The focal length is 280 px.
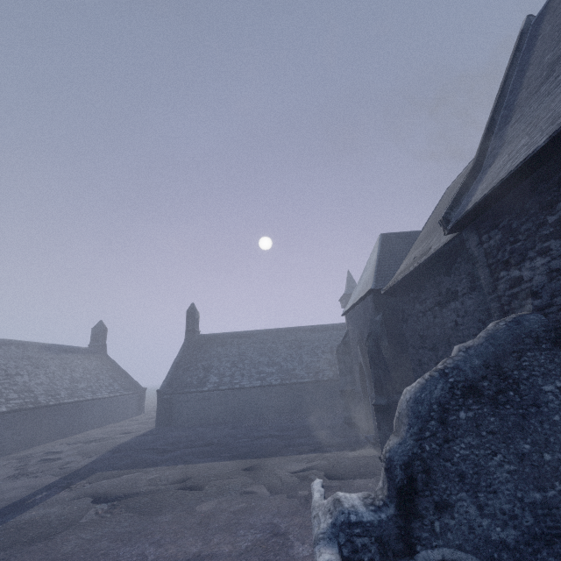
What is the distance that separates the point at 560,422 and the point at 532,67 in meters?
7.93

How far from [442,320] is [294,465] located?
29.7 ft

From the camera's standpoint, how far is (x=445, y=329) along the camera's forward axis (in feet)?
29.2

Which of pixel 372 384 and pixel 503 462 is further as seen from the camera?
pixel 372 384

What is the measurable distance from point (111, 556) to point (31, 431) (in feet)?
72.2

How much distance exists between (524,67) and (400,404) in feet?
30.2

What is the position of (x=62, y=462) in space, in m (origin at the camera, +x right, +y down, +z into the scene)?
(-12.74, 10.64, 16.41)

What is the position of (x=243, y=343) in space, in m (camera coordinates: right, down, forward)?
(-4.36, 7.34, 32.84)

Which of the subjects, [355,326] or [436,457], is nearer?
[436,457]

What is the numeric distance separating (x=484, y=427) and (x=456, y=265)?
500 cm

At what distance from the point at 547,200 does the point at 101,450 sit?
24.7m

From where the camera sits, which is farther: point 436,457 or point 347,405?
point 347,405

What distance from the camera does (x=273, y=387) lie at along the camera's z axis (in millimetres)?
26859

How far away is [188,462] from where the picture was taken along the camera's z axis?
564 inches

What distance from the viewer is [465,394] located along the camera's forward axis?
453 centimetres

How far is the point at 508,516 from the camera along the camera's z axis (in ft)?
13.1

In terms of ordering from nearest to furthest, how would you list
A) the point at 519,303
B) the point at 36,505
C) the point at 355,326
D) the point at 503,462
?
the point at 503,462
the point at 519,303
the point at 36,505
the point at 355,326

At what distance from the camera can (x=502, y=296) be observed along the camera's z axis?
5680 mm

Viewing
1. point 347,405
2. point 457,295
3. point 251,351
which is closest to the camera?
point 457,295

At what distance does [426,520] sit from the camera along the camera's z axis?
4.10 m

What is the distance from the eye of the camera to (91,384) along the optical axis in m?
31.1

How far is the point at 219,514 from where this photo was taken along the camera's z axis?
8.68m

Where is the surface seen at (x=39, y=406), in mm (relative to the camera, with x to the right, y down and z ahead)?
(-19502, 10195, 22734)
